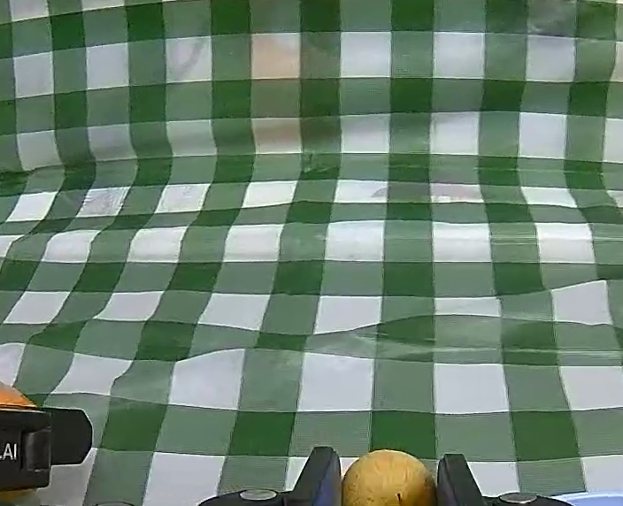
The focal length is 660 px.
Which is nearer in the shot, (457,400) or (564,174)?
(457,400)

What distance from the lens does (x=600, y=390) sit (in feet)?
0.916

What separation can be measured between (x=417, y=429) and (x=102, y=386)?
150 millimetres

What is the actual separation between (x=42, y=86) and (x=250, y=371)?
29.0 cm

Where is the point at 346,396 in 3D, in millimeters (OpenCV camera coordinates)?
(15, 64, 292)

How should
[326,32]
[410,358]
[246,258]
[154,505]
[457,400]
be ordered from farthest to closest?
1. [326,32]
2. [246,258]
3. [410,358]
4. [457,400]
5. [154,505]

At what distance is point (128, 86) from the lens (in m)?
0.449

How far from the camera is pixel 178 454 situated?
27.3 cm

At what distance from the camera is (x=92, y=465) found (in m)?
0.272

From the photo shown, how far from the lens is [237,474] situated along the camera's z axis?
0.261m

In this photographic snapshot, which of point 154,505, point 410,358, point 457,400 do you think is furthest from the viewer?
point 410,358

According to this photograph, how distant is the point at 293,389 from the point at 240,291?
0.083m

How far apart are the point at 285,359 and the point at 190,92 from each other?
0.226 metres

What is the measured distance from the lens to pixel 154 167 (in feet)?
1.511

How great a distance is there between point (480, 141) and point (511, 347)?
7.11 inches

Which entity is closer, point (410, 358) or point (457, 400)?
point (457, 400)

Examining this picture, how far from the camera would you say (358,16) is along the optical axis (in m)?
0.416

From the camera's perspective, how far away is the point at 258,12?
422 millimetres

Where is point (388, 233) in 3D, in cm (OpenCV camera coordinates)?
(4.5, -1.1, 38.5)

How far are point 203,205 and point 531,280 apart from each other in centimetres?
21.6

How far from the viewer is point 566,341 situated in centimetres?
30.6

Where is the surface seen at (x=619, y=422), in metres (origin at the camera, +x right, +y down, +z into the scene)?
(0.134, 0.073, 0.260)

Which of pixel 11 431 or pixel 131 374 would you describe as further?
pixel 131 374
